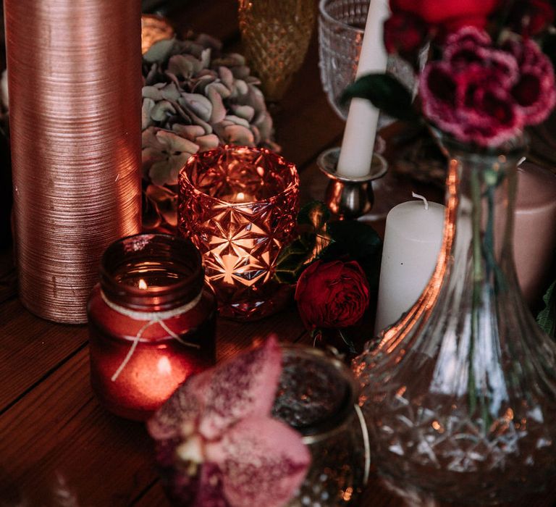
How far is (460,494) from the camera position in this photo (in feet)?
1.70

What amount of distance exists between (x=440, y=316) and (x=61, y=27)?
0.33 metres

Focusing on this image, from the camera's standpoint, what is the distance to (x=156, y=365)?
0.57 meters

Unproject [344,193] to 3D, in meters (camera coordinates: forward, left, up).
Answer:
(0.77, -0.06, 0.06)

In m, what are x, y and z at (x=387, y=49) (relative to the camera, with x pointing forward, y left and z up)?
(0.42, -0.06, 0.11)

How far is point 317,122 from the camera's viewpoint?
100cm

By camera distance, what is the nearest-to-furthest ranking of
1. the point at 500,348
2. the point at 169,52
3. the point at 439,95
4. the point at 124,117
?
the point at 439,95, the point at 500,348, the point at 124,117, the point at 169,52

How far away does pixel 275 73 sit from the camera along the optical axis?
0.94 metres

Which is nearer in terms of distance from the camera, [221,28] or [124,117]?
[124,117]

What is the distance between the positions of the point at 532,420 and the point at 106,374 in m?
0.29

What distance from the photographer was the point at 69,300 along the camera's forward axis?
0.67 metres

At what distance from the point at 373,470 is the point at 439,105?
272 mm

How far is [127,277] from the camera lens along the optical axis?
61 cm

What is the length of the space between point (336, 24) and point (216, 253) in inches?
12.5

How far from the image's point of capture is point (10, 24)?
58 centimetres

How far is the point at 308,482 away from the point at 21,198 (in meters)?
0.34

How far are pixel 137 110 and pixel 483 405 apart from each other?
0.34 m

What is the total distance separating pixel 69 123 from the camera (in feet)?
1.97

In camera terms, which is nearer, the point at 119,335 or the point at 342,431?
the point at 342,431

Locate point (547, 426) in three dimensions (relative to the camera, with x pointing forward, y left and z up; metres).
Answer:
(0.52, -0.17, -0.11)

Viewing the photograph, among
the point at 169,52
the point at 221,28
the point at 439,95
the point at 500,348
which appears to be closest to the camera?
the point at 439,95

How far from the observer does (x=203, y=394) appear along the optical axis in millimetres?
458

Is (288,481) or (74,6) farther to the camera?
(74,6)
